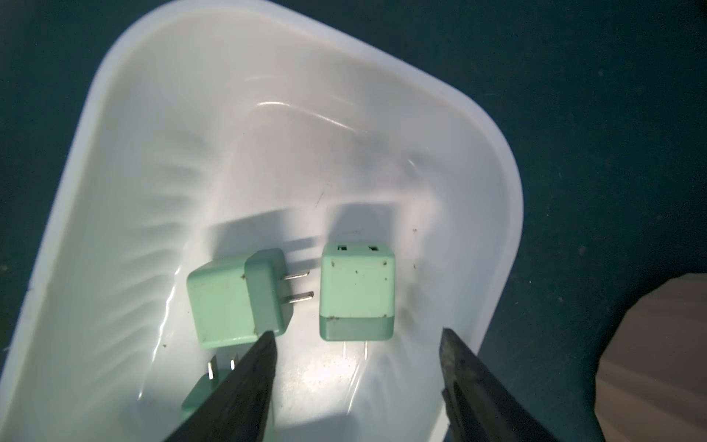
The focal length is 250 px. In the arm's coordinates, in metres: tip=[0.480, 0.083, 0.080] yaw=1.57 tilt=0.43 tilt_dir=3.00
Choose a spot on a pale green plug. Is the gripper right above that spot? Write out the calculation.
Pale green plug: pixel (357, 297)
Where the gripper would land: (358, 311)
Error right in the picture: about 0.000 m
Error up in the picture: about 0.008 m
Picture right, in the arm's axes = (cos(yaw), sin(yaw)) = (cos(1.57), sin(1.57)) = (0.001, 1.000)
Picture up, in the arm's axes = (-sin(yaw), cos(yaw)) = (-1.000, 0.001)
Move = error right * picture right + error up * picture up = 0.000 * (0.001, 1.000) + 0.008 * (-1.000, 0.001) = (-0.008, 0.000) m
Target = tip + move = (0.480, 0.083) + (-0.008, 0.000) = (0.472, 0.083) m
Length of the move = sqrt((-0.008)^2 + 0.000^2) = 0.008 m
Lined up (within 0.02 m)? 0.008 < 0.02, so yes
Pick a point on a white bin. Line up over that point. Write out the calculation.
White bin: pixel (259, 134)
Where the gripper would land: (358, 311)
Error right in the picture: about -0.059 m
Error up in the picture: about 0.093 m
Picture right, in the arm's axes = (cos(yaw), sin(yaw)) = (cos(1.57), sin(1.57)) = (0.001, 1.000)
Picture up, in the arm's axes = (-sin(yaw), cos(yaw)) = (-1.000, 0.001)
Move = error right * picture right + error up * picture up = -0.059 * (0.001, 1.000) + 0.093 * (-1.000, 0.001) = (-0.093, -0.059) m
Target = tip + move = (0.480, 0.083) + (-0.093, -0.059) = (0.387, 0.024) m
Length of the move = sqrt((-0.093)^2 + (-0.059)^2) = 0.110 m
Lined up before the move (within 0.02 m)? 0.110 >= 0.02, so no
